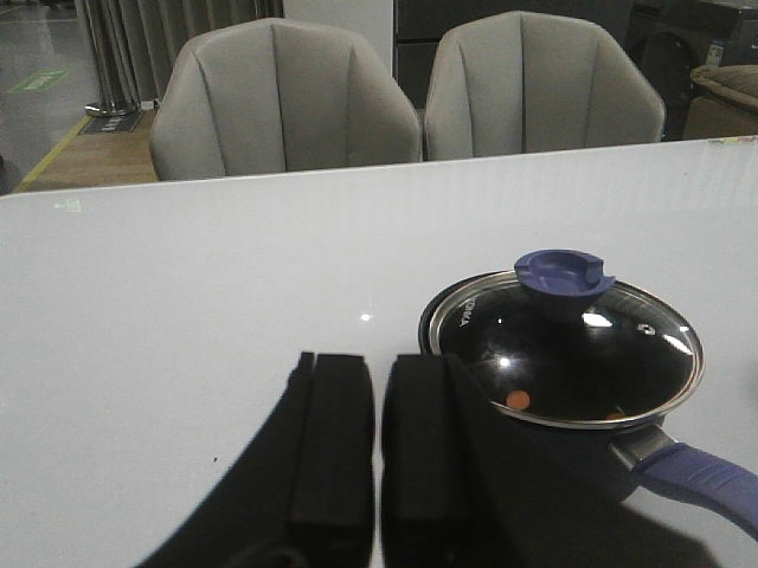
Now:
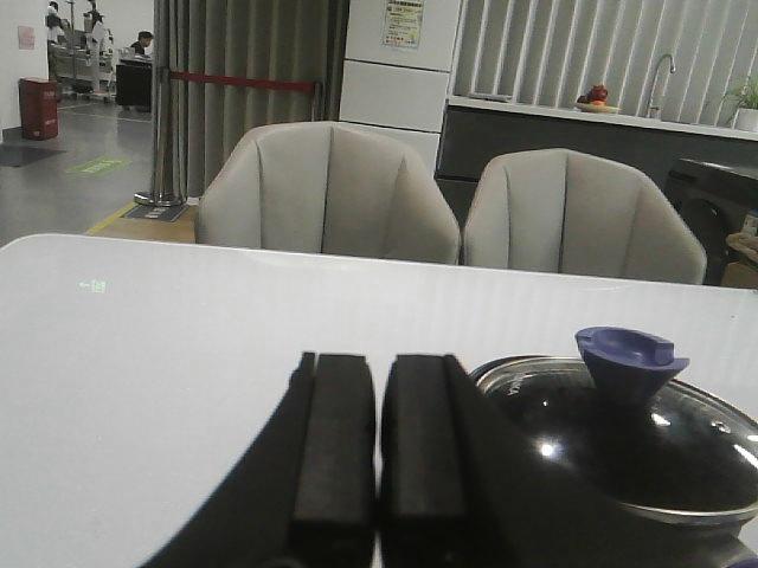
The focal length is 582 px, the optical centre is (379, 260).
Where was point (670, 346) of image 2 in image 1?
[599, 263]
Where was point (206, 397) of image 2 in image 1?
[195, 348]
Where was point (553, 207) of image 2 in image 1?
[512, 78]
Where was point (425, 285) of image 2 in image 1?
[389, 191]
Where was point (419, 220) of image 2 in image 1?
[378, 115]
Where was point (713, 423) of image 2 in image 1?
[640, 326]
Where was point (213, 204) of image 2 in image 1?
[164, 130]
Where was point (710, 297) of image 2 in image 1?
[664, 155]
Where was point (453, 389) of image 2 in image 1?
on the gripper
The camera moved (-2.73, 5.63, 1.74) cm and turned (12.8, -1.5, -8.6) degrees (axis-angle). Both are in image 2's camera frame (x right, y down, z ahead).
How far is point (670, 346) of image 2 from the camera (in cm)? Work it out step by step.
In image 1: (599, 263)
Lens distortion: small
Corrected for the turn = (599, 263) rotated by (-12.8, 1.5, 8.6) degrees = (611, 432)
Parallax in y = 432 - 346 = 86 px
Pixels from centre = 432 - 260 = 172 px
Depth = (focal length * move down - pixels from centre * move ahead) / parallax = (582 * 5.63 - 172 * 1.74) / 86 = (3276.66 - 299.28) / 86 = 2977.38 / 86 = 34.6 cm
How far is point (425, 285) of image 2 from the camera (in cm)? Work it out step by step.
In image 1: (389, 191)
Lens distortion: small
Corrected for the turn = (389, 191) rotated by (-12.8, 1.5, 8.6) degrees = (405, 325)
Parallax in y = 325 - 285 = 40 px
Pixels from centre = 325 - 260 = 65 px
Depth = (focal length * move down - pixels from centre * move ahead) / parallax = (582 * 5.63 - 65 * 1.74) / 40 = (3276.66 - 113.1) / 40 = 3163.56 / 40 = 79.1 cm
